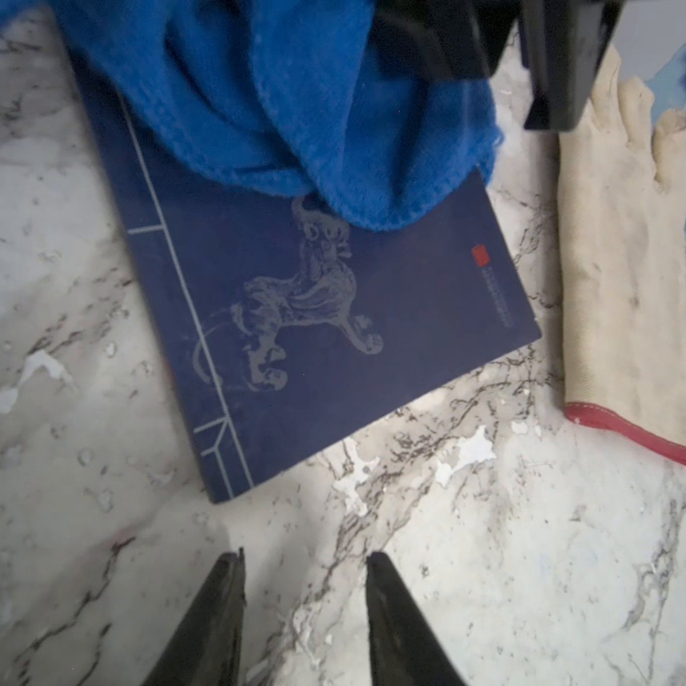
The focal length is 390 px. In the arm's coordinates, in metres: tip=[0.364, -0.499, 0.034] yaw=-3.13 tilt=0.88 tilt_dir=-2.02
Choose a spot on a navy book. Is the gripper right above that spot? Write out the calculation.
Navy book: at (315, 320)
Going straight down, the gripper lands at: (272, 553)
Error right in the picture ≈ 0.009 m
Error up in the picture ≈ 0.063 m
Picture right, in the arm's axes = (cos(yaw), sin(yaw)) = (cos(-3.13), sin(-3.13)) = (-1.000, -0.012)
Picture up, in the arm's axes = (-sin(yaw), cos(yaw)) = (0.012, -1.000)
Move = error right · picture right + error up · picture up = 0.009 · (-1.000, -0.012) + 0.063 · (0.012, -1.000) = (-0.008, -0.063) m
Target = tip + move = (0.364, -0.499) + (-0.008, -0.063) = (0.356, -0.562) m
Length of the move = √((-0.008)² + (-0.063)²) = 0.064 m
Lined up (within 0.02 m)? 0.064 ≥ 0.02, so no
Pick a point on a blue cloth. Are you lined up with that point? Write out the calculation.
Blue cloth: at (258, 89)
Going straight down, the gripper lands at: (272, 553)
Error right in the picture ≈ -0.024 m
Error up in the picture ≈ 0.102 m
Picture right, in the arm's axes = (cos(yaw), sin(yaw)) = (cos(-3.13), sin(-3.13)) = (-1.000, -0.012)
Picture up, in the arm's axes = (-sin(yaw), cos(yaw)) = (0.012, -1.000)
Move = error right · picture right + error up · picture up = -0.024 · (-1.000, -0.012) + 0.102 · (0.012, -1.000) = (0.025, -0.102) m
Target = tip + move = (0.364, -0.499) + (0.025, -0.102) = (0.389, -0.601) m
Length of the move = √(0.025² + (-0.102)²) = 0.105 m
Lined up (within 0.02 m)? 0.105 ≥ 0.02, so no
